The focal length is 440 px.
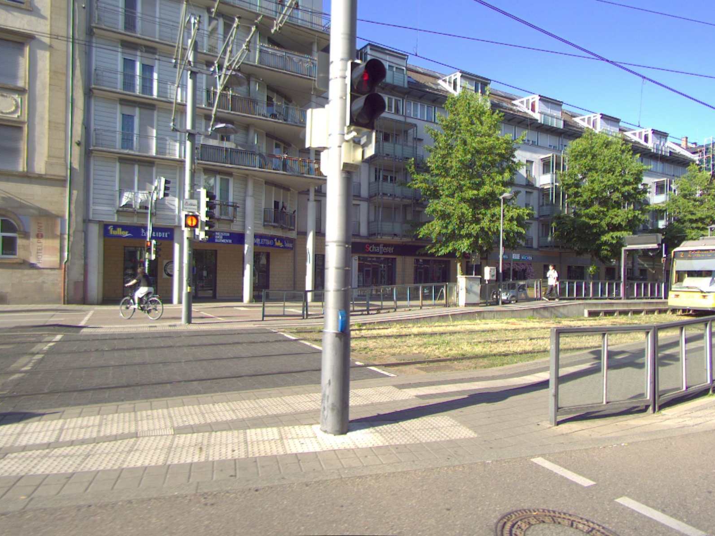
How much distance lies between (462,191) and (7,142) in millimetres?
23394

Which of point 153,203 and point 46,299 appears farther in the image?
point 153,203

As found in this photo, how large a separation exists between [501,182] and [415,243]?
8030mm

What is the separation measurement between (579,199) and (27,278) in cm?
3793

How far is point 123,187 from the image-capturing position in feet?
70.4

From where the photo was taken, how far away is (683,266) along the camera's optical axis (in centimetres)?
1962

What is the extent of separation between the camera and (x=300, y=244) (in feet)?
98.6

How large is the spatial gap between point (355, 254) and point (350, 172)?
92.6ft

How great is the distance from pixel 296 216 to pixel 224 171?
6.97m

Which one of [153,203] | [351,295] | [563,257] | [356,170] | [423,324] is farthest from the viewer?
[563,257]

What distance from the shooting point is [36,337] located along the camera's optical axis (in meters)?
9.43

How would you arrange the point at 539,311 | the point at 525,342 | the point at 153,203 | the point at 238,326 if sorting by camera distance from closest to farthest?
the point at 525,342
the point at 238,326
the point at 539,311
the point at 153,203

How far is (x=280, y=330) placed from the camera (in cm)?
1184

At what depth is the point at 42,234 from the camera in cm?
1965

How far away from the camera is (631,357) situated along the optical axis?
25.4 ft

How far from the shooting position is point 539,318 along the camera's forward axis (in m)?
16.8

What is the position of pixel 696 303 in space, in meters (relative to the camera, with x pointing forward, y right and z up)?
(18.60, 14.18, -1.42)

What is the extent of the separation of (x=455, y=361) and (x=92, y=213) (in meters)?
19.7

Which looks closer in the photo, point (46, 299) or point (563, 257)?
point (46, 299)

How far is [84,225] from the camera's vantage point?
20.6 meters

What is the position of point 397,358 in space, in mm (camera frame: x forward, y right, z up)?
(7941, 727, -1569)

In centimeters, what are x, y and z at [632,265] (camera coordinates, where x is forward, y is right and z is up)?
(4301, 2657, 19)
